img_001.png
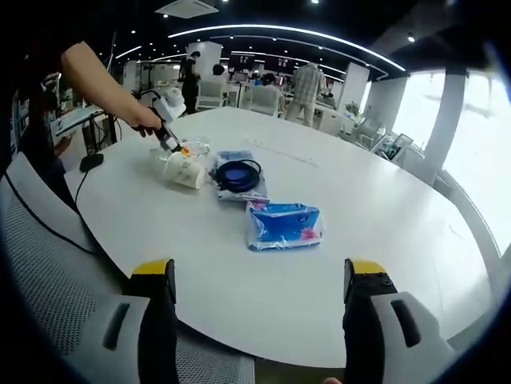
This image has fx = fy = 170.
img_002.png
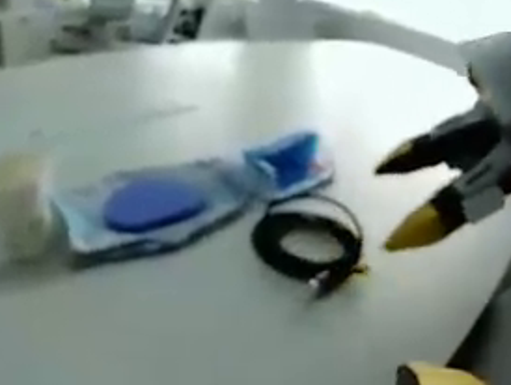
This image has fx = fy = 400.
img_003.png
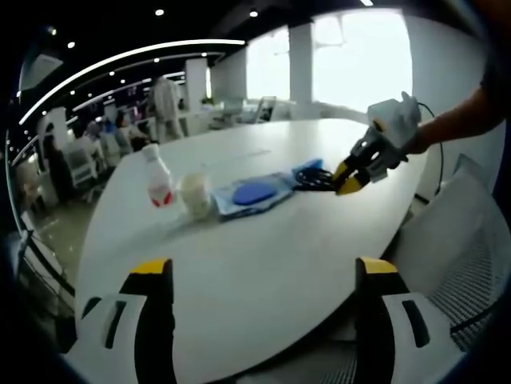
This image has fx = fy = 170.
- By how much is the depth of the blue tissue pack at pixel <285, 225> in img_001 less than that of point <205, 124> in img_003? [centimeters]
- 270 cm
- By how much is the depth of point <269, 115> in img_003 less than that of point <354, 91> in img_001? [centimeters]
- 176 cm
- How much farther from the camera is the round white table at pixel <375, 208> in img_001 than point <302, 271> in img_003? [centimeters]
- 17 cm
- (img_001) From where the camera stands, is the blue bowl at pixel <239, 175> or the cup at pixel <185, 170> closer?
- The cup
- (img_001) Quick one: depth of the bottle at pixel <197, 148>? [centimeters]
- 45 cm
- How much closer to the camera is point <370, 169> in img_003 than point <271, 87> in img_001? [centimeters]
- 195 cm
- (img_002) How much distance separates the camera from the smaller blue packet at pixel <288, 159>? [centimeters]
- 50 cm
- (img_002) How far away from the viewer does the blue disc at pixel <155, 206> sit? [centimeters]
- 39 cm
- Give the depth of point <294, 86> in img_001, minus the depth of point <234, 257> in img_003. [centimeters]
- 213 cm
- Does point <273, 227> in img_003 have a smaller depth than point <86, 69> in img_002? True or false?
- True
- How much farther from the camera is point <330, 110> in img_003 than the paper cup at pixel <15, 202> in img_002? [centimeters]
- 218 cm
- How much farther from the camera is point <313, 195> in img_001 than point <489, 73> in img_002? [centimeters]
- 18 cm
